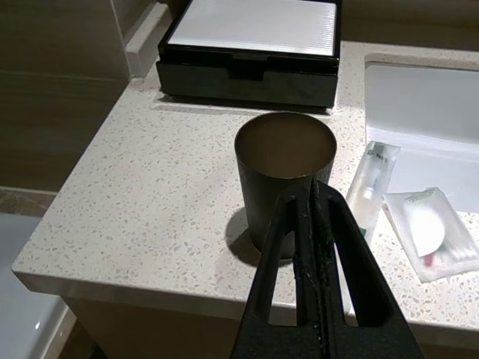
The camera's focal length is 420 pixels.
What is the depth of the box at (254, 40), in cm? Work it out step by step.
True size ≈ 21.7 cm
Edge pixels: (164, 36), (340, 45)
Size in the image = sqrt((340 - 164)^2 + (45 - 36)^2) = 176 px
Distance from the camera = focal length * true size / size in the image = 420 * 21.7 / 176 = 51.8 cm
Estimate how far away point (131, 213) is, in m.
0.41
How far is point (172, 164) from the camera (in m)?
0.46
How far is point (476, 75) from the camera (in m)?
0.63
